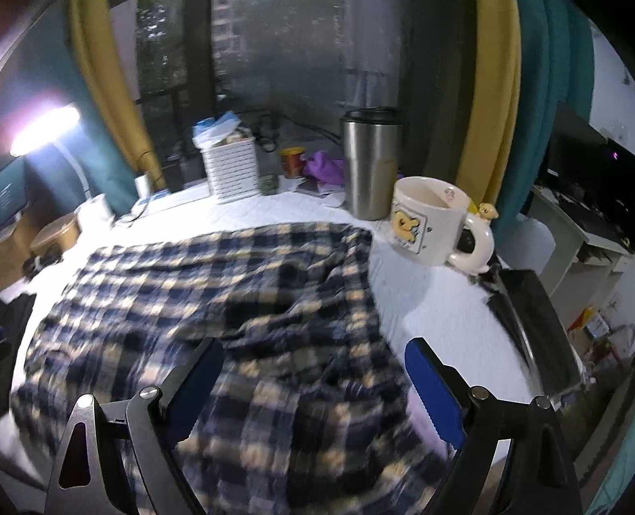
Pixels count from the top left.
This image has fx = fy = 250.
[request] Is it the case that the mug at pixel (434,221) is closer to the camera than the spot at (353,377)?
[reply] No
